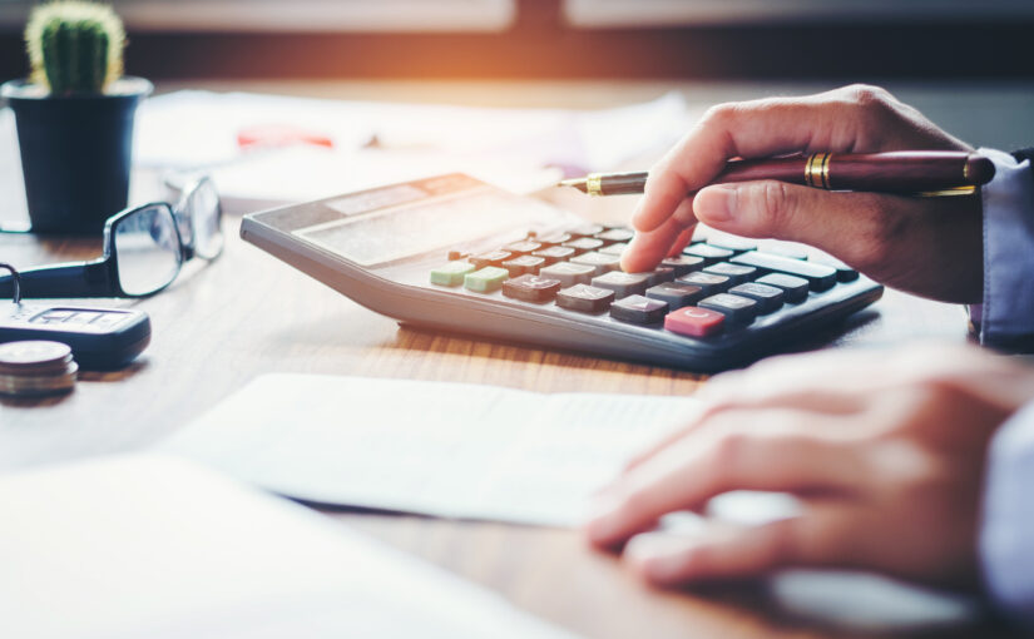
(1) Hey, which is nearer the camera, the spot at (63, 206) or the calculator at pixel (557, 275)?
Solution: calculator at pixel (557, 275)
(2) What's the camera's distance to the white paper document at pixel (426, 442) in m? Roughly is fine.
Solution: 0.40
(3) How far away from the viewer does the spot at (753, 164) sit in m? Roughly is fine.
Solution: 0.51
